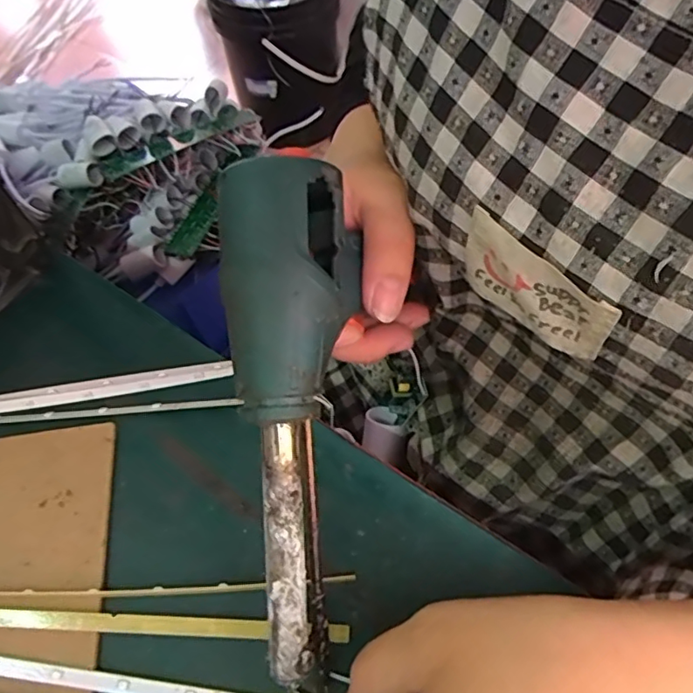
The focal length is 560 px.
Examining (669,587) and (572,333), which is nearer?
(572,333)

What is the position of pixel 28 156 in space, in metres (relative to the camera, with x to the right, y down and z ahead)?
(-0.421, -0.251, 0.760)

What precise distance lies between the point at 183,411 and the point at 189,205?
0.508 meters

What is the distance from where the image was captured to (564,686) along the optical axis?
136mm

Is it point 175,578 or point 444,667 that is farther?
point 175,578

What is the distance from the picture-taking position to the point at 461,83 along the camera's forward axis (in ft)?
0.632

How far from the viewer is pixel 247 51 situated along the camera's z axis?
134.4 centimetres

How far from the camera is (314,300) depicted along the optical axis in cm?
18.0

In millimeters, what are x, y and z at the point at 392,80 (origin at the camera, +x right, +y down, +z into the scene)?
(18, -104, 222)

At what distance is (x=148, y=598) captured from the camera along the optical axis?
21.9 centimetres

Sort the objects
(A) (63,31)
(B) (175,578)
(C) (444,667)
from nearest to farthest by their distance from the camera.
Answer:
(C) (444,667)
(B) (175,578)
(A) (63,31)

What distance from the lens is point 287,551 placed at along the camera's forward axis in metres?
0.180

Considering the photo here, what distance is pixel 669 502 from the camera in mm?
245

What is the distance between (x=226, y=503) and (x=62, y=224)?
552 millimetres

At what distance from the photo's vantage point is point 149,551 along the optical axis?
0.232m

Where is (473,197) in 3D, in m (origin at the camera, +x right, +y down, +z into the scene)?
(0.044, -0.052, 0.194)

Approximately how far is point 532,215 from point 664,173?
0.040 metres

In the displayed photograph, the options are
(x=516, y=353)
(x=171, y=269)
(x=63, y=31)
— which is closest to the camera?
(x=516, y=353)

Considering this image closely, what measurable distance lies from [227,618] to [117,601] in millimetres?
44

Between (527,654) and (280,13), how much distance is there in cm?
143.5

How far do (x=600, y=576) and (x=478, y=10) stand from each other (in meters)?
0.264

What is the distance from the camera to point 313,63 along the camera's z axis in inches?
57.96

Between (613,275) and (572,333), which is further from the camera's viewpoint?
(572,333)
